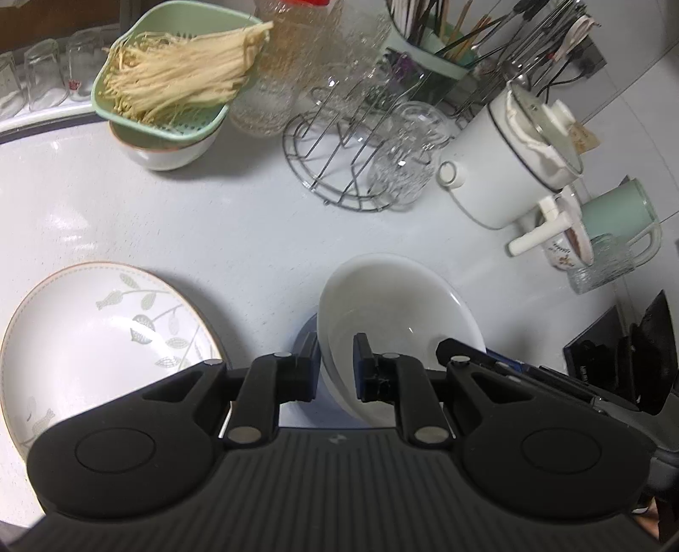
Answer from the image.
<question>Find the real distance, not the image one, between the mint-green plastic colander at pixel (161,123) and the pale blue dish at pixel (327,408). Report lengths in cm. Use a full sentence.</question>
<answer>A straight line from the mint-green plastic colander at pixel (161,123) to the pale blue dish at pixel (327,408) would be 28.0 centimetres long.</answer>
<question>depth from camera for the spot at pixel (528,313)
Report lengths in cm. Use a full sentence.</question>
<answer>From the lens, the spot at pixel (528,313) is about 43.7 centimetres away.</answer>
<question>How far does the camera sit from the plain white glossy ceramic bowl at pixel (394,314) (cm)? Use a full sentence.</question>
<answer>In camera coordinates, the plain white glossy ceramic bowl at pixel (394,314) has a depth of 21.1 centimetres.</answer>
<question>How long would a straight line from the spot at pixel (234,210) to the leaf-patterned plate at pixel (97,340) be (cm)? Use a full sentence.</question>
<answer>The leaf-patterned plate at pixel (97,340) lies at a distance from the spot at pixel (234,210) of about 17.8 centimetres.</answer>
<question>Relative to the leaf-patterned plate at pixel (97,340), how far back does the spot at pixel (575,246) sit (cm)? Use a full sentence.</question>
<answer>The front-to-back separation from the leaf-patterned plate at pixel (97,340) back to the spot at pixel (575,246) is 33.5 centimetres.</answer>
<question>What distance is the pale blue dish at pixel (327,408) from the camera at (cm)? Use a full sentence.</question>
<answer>The distance from the camera to the pale blue dish at pixel (327,408) comes out to 25.8 centimetres.</answer>
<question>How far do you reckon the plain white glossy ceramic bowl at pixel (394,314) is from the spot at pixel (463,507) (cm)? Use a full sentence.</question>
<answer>The segment joining the plain white glossy ceramic bowl at pixel (394,314) and the spot at pixel (463,507) has a length of 17.3 centimetres.</answer>
